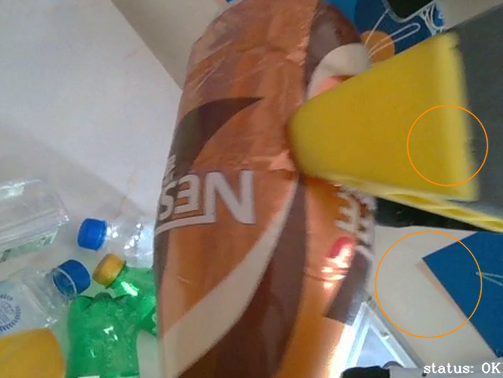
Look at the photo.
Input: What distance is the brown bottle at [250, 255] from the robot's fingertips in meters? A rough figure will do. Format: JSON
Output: {"value_m": 0.02}
